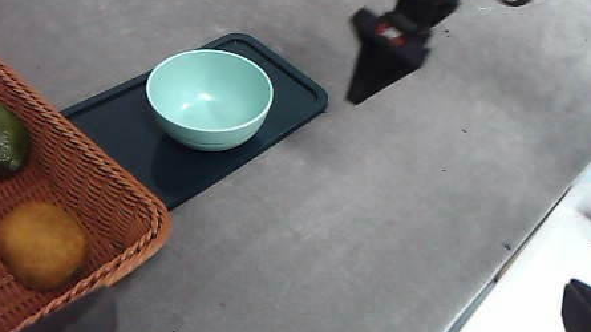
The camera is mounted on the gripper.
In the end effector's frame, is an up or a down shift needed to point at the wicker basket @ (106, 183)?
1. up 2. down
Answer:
2
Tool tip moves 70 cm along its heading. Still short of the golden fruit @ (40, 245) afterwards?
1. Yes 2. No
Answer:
2
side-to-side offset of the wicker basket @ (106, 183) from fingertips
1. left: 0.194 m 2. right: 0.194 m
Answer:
1
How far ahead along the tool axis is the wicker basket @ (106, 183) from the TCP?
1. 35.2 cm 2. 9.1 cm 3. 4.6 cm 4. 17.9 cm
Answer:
1
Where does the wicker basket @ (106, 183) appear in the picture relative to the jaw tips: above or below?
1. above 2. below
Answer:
1
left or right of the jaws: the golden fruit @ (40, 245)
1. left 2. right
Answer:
1
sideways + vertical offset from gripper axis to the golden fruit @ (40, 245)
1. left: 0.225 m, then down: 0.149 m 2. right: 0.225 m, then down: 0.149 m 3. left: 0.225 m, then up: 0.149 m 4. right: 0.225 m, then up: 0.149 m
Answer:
1
